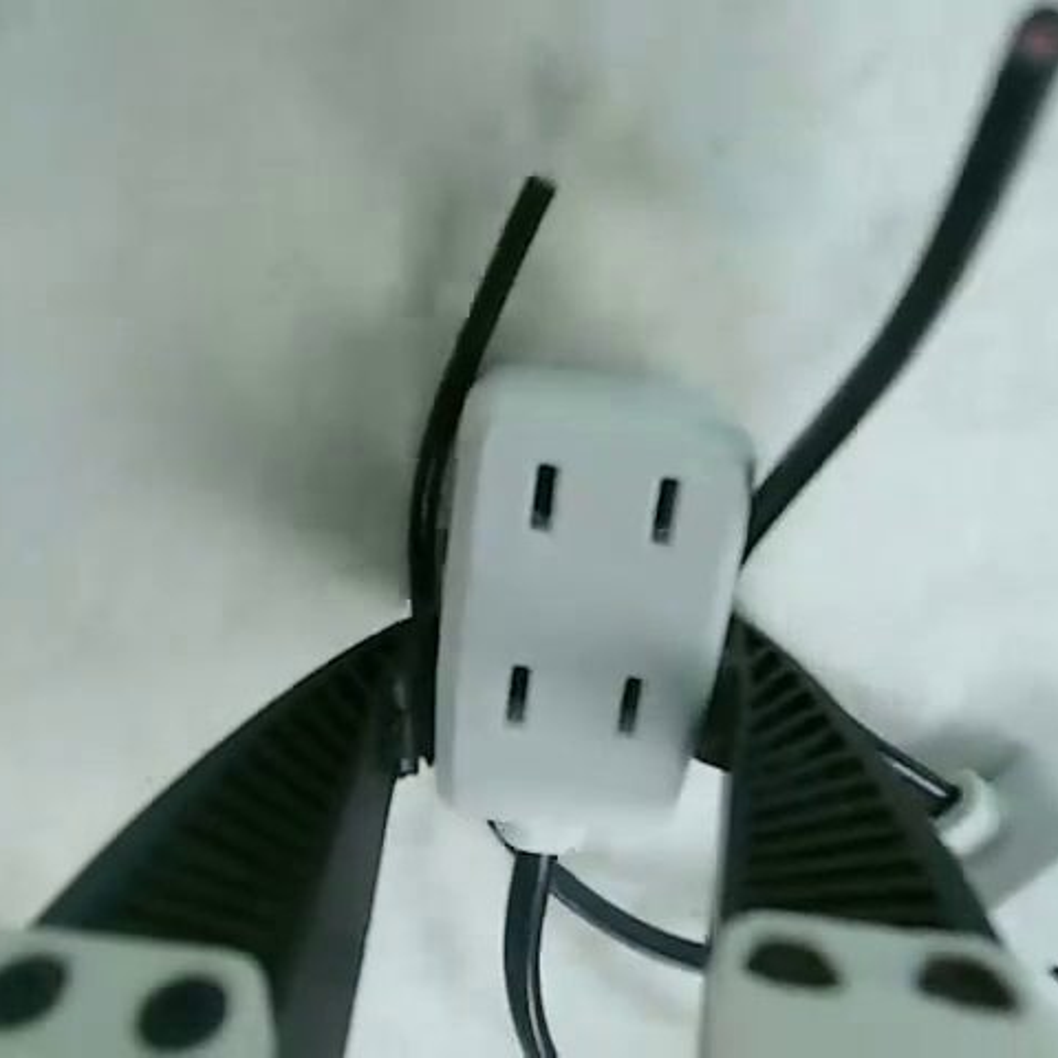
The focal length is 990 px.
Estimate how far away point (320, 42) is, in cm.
10.5
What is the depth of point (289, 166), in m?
0.110
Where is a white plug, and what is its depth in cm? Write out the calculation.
Position in the image: (600, 505)
Edge pixels: (443, 599), (724, 627)
Apparent span = sqrt((724 - 443)^2 + (627 - 599)^2) = 282 px
Physical span ≈ 3.1 cm
Depth = focal length * physical span / apparent span = 990 * 3.1 / 282 = 10.9 cm
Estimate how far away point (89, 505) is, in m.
0.123
